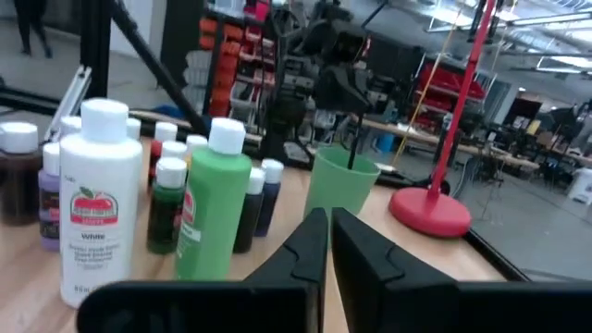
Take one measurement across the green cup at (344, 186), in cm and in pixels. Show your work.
Physical span ≈ 7.2 cm
Endpoints: (311, 178), (368, 193)
Span in pixels = √((368 - 311)² + (193 - 178)²) = 59 px
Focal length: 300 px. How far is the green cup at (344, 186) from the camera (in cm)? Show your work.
Distance from the camera = focal length · physical span / span in pixels = 300 · 7.2 / 59 = 36.6 cm
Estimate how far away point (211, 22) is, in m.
2.34
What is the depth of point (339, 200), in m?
0.36
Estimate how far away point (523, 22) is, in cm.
451.7
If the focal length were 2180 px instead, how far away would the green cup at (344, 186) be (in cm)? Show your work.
Distance from the camera = focal length · physical span / span in pixels = 2180 · 7.2 / 59 = 266.0 cm
